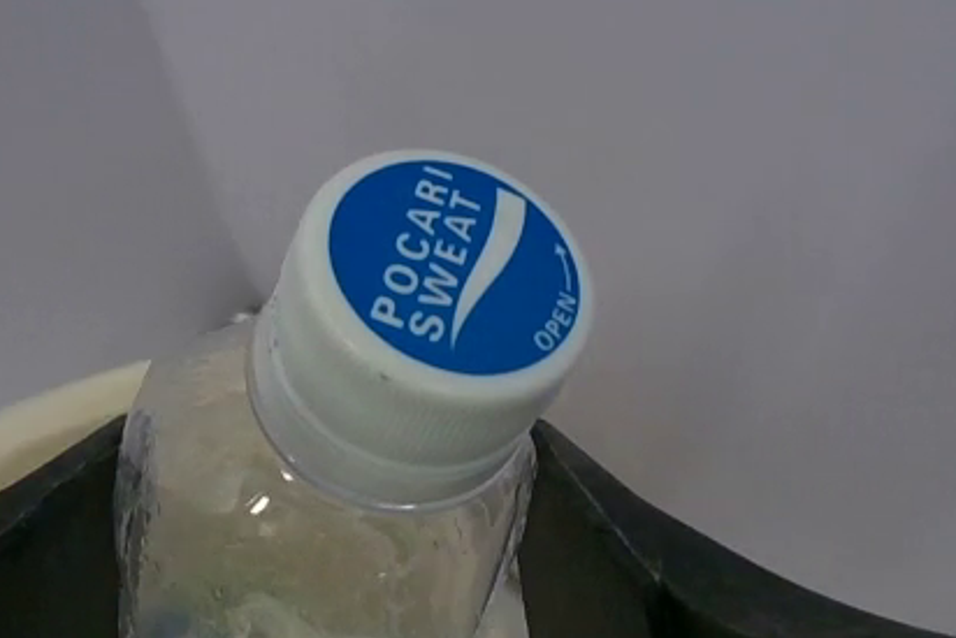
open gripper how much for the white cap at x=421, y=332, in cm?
Around 3.0 cm.

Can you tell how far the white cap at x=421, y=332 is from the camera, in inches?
Around 3.4 in.

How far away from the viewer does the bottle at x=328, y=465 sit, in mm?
Around 100 mm.

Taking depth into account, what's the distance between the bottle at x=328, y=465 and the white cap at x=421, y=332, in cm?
Around 2.2 cm.

